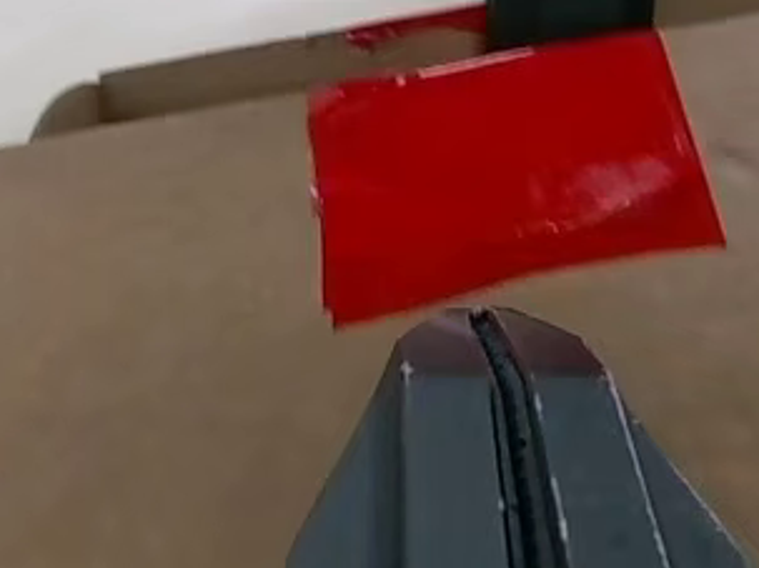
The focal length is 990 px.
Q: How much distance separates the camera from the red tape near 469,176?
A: Estimated at 12.3 cm.
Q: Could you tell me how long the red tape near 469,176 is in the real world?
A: I'd say 4.8 cm.
